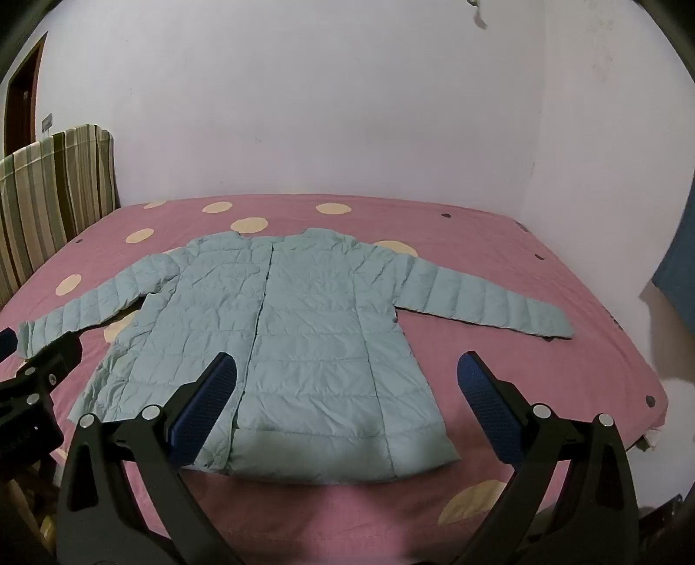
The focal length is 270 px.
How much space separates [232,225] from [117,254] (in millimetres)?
369

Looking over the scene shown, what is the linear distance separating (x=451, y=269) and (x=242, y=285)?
0.45 metres

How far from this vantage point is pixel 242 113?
769 millimetres

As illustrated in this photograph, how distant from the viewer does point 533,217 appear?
0.89 m

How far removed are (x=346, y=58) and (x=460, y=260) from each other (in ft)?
2.47

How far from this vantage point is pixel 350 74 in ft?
2.30

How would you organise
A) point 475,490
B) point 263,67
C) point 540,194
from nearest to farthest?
point 475,490 < point 263,67 < point 540,194

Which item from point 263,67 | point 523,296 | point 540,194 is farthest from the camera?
point 540,194

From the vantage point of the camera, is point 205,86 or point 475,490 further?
point 205,86

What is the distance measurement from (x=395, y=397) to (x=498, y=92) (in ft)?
3.50

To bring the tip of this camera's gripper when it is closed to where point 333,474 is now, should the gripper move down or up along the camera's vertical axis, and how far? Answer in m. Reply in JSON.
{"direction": "down", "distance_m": 0.145}

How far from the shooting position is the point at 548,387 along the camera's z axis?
0.32m

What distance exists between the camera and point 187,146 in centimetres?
81.6

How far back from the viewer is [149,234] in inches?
26.15

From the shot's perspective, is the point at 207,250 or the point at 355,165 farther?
the point at 355,165

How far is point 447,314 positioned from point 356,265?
0.21 meters

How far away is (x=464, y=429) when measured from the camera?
0.913ft

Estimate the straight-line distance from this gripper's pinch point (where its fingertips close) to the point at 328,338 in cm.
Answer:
25.2

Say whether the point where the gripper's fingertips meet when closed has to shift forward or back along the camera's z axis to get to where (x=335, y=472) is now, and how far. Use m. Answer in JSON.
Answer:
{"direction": "forward", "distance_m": 0.088}

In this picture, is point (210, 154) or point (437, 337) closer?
point (437, 337)

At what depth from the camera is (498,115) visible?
74.7 centimetres

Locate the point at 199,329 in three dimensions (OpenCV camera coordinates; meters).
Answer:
(-0.223, 0.065, 0.363)

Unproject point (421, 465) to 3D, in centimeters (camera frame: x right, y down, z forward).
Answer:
(7.6, 18.3, 22.6)

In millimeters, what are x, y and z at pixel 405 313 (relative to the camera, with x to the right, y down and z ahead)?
(101, 47, 458)

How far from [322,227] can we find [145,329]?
0.51m

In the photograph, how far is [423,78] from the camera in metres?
0.70

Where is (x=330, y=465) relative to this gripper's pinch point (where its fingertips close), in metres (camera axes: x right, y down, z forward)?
(-0.017, 0.138, 0.093)
